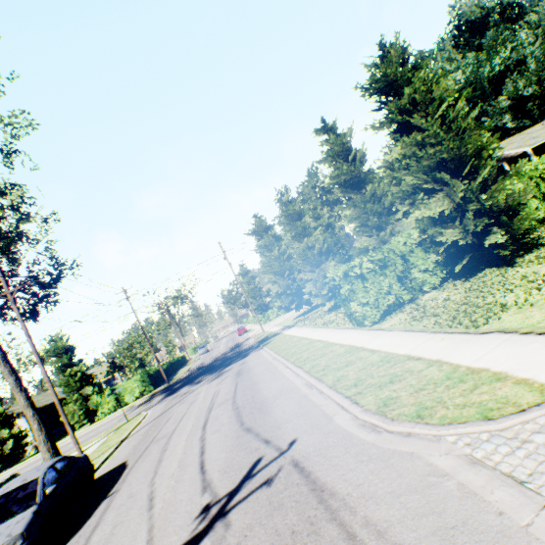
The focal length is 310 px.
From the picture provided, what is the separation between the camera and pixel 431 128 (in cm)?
1069

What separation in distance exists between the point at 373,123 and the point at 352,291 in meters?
6.82

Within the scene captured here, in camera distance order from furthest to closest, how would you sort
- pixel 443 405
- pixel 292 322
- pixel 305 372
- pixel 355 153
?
1. pixel 292 322
2. pixel 355 153
3. pixel 305 372
4. pixel 443 405

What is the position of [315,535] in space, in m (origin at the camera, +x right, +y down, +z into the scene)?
(0.53, 3.21, 3.81)

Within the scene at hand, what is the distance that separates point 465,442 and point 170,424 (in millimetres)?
13418

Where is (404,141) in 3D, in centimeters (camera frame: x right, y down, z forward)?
(499, -493, 1169)

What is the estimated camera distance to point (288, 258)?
112 feet

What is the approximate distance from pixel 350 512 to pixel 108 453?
1476 centimetres

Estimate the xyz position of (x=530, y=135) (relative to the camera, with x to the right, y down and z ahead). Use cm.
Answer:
(2581, -1362, 3047)

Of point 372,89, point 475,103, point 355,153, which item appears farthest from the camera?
point 475,103

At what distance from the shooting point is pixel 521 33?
49.0 metres

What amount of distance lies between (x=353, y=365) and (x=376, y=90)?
1077cm

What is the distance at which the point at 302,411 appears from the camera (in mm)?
7946

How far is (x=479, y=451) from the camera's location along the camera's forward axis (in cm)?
373

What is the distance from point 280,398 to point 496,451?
6936 mm

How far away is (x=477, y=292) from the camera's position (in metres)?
9.87

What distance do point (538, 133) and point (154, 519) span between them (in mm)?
41320

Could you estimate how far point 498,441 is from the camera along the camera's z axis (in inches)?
147

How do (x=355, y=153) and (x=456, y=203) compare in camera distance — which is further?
(x=355, y=153)

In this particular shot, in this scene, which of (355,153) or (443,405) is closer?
(443,405)

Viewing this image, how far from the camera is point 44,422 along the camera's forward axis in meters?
18.2

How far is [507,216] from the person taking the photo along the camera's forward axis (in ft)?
37.2

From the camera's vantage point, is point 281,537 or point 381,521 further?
point 281,537
